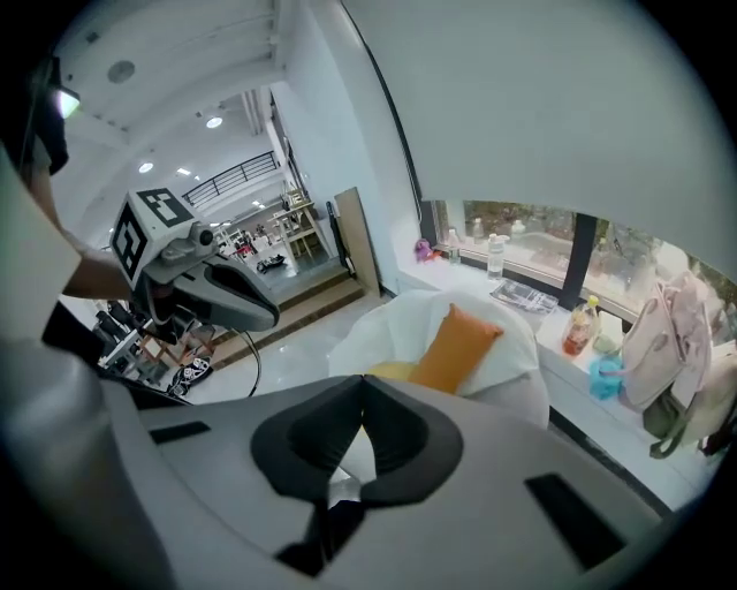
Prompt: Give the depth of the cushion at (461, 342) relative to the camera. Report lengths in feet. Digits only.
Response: 1.7

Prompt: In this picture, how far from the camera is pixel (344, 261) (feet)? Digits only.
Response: 7.0

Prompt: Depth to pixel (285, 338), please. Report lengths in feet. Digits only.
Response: 5.2

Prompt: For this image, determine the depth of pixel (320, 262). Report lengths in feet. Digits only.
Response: 7.8

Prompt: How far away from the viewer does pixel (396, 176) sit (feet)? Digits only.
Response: 3.1

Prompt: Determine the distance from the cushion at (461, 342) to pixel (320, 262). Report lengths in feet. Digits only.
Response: 7.1

